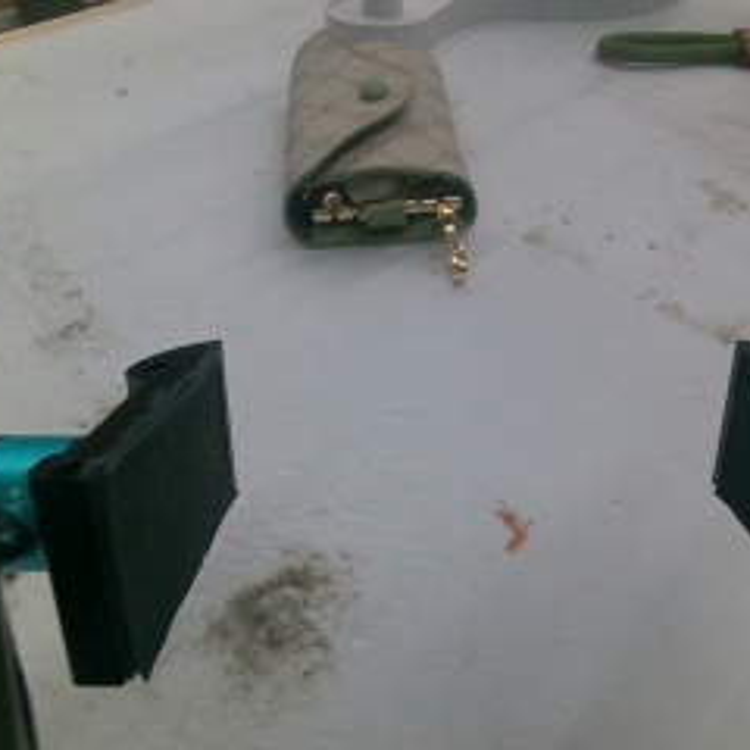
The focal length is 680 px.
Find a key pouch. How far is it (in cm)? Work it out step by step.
Position in the image: (379, 192)
Opposite edges: (289, 139), (454, 139)
Span in the image = 454 − 289 = 165 px
Real span ≈ 5.6 cm
Depth = focal length × real span ÷ span in the image = 680 × 5.6 ÷ 165 = 23.1 cm
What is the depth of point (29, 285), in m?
0.21
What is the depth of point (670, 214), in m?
0.24
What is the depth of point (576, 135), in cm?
27.7
